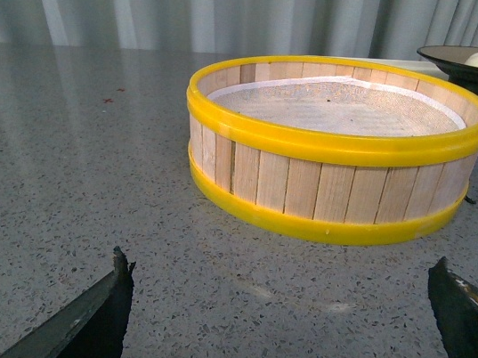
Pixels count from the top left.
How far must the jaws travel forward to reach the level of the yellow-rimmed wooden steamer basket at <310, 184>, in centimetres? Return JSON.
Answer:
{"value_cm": 9.8}
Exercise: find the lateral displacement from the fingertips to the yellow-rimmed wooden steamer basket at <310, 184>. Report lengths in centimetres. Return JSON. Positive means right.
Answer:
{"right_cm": 2.7}
